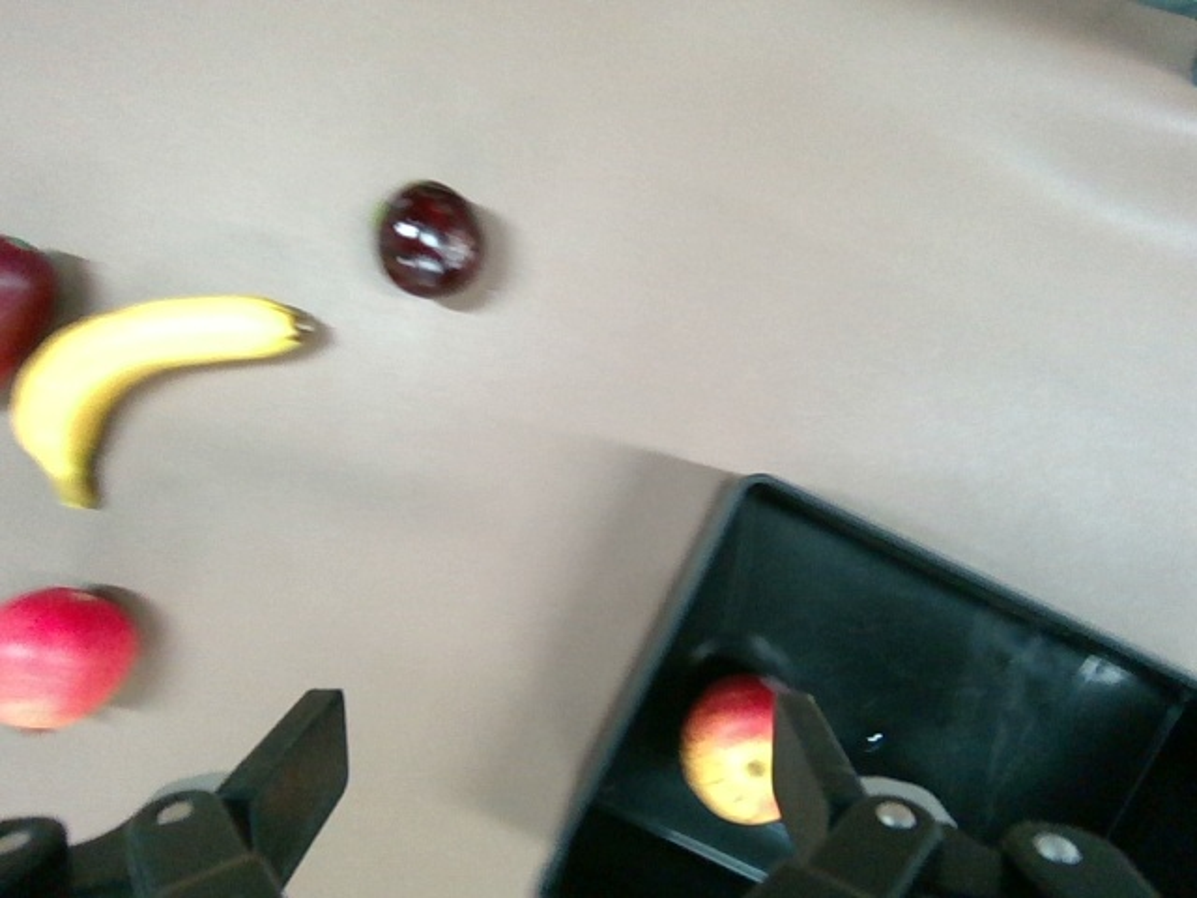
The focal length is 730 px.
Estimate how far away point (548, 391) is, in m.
0.431
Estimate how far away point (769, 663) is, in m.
0.435
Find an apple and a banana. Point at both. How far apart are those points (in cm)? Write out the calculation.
Apple: pixel (730, 721), depth ≈ 37.7 cm
Banana: pixel (88, 363), depth ≈ 40.9 cm
Gap across the image ≈ 40.7 cm
Depth gap = 40.9 − 37.7 = 3.2 cm
Straight-line distance = √(gap across the image² + depth gap²) = √(40.7² + 3.2²) = 40.8 cm
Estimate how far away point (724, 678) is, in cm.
43.8
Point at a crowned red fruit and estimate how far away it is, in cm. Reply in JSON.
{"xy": [27, 272], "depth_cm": 40.8}
